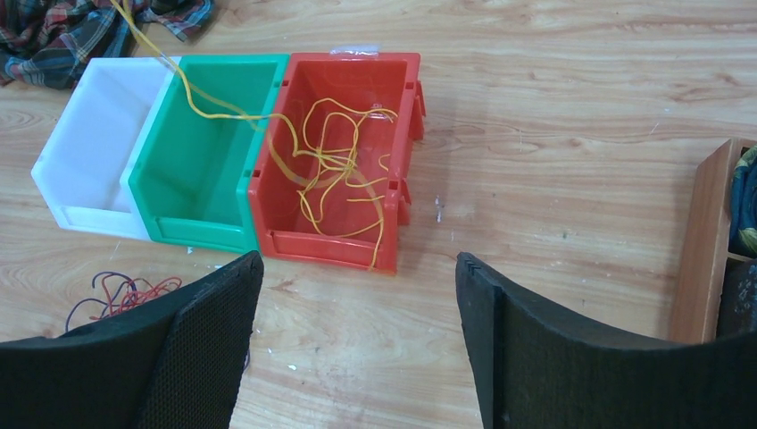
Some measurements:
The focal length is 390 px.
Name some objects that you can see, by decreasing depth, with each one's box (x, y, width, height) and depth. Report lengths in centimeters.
- plaid cloth: [0, 0, 213, 88], 53.2 cm
- white plastic bin: [31, 58, 141, 182], 40.7 cm
- green plastic bin: [129, 55, 160, 198], 39.6 cm
- yellow string: [111, 0, 286, 269], 38.3 cm
- red plastic bin: [248, 53, 178, 220], 34.3 cm
- brown wooden box: [669, 139, 86, 205], 25.4 cm
- dark blue cloth: [729, 147, 28, 111], 24.3 cm

